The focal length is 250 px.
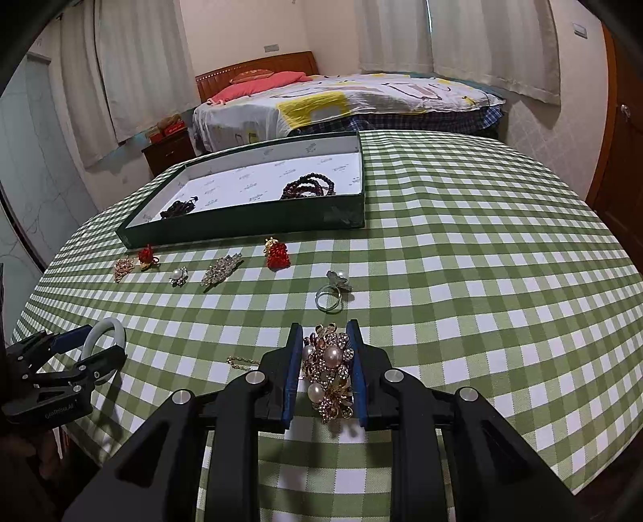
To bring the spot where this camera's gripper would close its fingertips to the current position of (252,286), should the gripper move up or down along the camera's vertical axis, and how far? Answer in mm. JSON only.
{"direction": "up", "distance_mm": 23}

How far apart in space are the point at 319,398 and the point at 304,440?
3.3 centimetres

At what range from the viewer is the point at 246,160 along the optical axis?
1.253 feet

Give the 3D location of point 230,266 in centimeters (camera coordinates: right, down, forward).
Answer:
(-8.3, -0.2, 20.7)

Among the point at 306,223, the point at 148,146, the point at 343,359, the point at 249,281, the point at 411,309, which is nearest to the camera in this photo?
the point at 343,359

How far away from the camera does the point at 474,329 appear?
133 mm

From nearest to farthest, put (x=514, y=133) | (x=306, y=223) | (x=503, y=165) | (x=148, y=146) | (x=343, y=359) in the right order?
(x=343, y=359) → (x=306, y=223) → (x=503, y=165) → (x=514, y=133) → (x=148, y=146)

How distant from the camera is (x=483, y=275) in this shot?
162 millimetres

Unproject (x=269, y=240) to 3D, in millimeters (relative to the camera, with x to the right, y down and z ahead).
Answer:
(-49, -26, 215)

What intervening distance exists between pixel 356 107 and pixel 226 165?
0.47 m

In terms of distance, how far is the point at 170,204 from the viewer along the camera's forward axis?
1.129ft

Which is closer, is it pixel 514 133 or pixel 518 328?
pixel 518 328

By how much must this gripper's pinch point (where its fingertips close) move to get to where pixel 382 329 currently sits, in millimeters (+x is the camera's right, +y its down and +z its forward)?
(35, 1, 18)

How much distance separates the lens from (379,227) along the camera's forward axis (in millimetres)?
219

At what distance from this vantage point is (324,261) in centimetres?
19.7

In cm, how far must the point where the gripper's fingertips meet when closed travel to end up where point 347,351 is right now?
2.1

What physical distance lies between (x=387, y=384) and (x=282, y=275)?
13.8 cm

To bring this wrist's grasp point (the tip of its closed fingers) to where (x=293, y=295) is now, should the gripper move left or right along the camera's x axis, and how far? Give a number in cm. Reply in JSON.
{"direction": "left", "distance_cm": 2.3}

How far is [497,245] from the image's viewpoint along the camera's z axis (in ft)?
0.59

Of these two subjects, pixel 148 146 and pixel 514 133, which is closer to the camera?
pixel 514 133

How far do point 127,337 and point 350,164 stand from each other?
33.9 cm

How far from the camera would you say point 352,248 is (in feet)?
0.67

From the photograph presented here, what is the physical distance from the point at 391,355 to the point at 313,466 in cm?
7.7

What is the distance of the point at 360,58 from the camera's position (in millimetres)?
1607

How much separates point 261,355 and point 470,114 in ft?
4.45

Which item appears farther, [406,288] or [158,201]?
[158,201]

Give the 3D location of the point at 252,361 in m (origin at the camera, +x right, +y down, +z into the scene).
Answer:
(-0.045, 0.058, 0.142)
